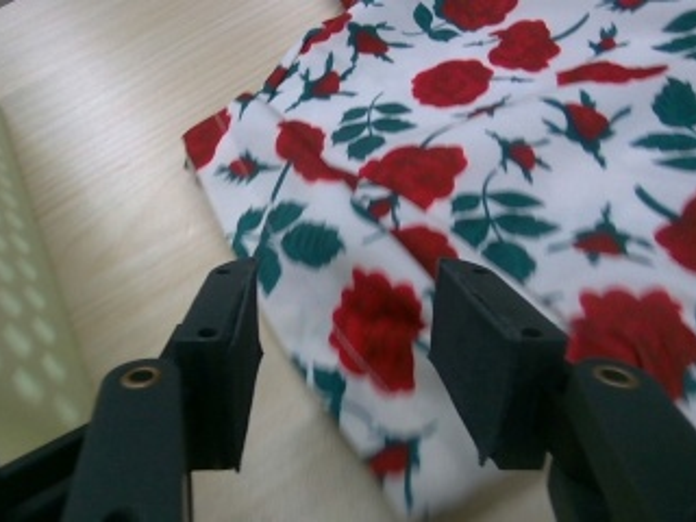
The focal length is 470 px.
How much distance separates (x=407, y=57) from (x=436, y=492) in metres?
0.176

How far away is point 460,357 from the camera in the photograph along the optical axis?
89mm

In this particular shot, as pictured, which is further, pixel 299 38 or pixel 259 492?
pixel 299 38

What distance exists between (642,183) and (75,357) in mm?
187

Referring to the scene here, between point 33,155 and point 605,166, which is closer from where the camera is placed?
point 605,166

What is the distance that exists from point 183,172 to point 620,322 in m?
0.167

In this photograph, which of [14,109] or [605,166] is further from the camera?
[14,109]

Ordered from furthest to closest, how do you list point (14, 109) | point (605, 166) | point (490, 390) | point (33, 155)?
point (14, 109)
point (33, 155)
point (605, 166)
point (490, 390)

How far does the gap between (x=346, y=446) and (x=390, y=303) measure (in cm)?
3.9

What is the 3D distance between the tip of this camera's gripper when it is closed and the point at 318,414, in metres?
0.038

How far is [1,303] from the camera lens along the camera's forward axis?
115mm

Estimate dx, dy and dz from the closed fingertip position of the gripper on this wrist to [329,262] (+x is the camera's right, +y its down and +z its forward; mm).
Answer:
(-6, -7, 29)

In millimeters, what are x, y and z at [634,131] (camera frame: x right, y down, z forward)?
(95, -43, 166)

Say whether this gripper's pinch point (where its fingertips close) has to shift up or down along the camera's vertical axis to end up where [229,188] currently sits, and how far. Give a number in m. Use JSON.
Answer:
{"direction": "up", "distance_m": 0.036}

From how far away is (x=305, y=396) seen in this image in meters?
0.132

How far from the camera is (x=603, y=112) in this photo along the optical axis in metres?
0.171

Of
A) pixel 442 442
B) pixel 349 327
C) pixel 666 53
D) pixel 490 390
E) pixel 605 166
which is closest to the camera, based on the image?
pixel 490 390

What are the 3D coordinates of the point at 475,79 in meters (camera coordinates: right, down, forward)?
(0.051, -0.074, 0.196)

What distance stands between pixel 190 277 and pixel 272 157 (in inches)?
2.16

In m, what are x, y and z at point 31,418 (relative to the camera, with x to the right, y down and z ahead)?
(-0.069, 0.035, 0.097)

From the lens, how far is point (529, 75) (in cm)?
19.1

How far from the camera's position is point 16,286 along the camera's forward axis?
13.2cm

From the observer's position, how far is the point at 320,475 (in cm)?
11.9

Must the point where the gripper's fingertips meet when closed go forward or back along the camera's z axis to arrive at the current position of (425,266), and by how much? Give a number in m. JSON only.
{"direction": "forward", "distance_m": 0.021}

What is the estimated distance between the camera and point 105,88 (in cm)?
25.5

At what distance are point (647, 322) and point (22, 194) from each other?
9.29 inches

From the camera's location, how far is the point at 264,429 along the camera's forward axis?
12.8 centimetres
